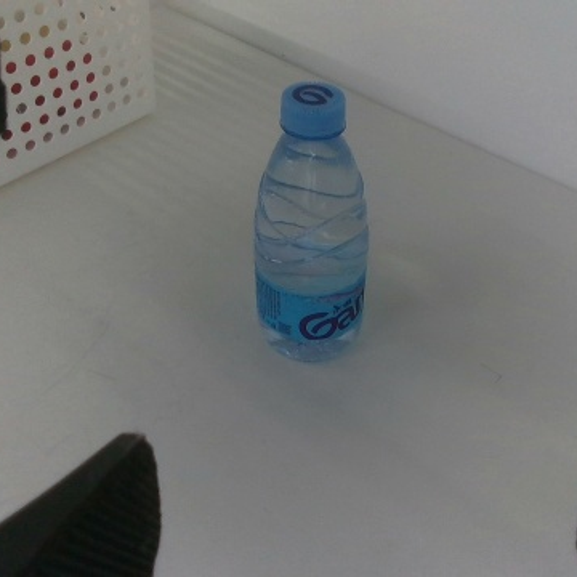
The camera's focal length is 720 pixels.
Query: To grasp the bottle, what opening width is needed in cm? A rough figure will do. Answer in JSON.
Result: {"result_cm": 6}
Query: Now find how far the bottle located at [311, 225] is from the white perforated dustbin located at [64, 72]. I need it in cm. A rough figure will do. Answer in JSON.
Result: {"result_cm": 28}
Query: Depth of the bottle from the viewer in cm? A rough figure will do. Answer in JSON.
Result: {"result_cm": 37}
